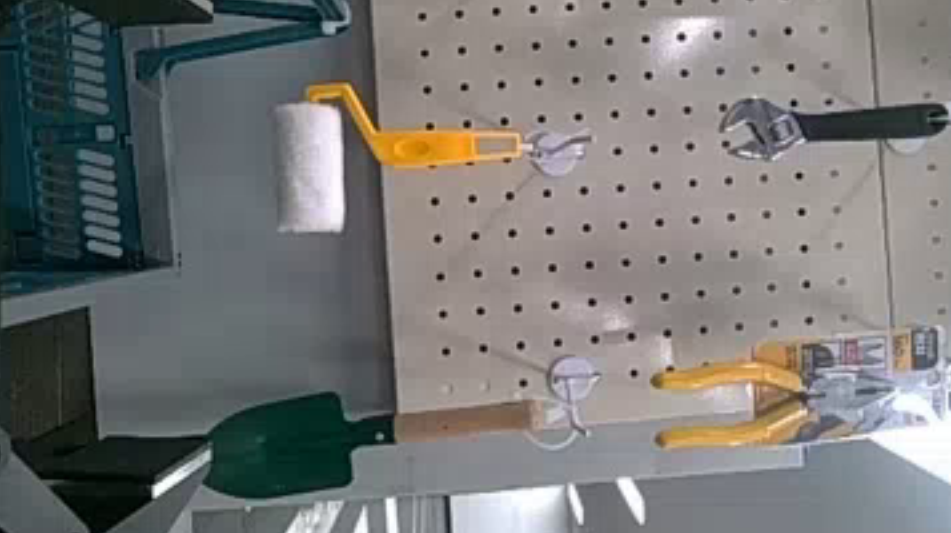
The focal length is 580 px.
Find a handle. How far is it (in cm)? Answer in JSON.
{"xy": [912, 121], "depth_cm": 35.5}
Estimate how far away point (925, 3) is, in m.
0.459
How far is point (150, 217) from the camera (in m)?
0.333
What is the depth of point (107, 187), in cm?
35.3
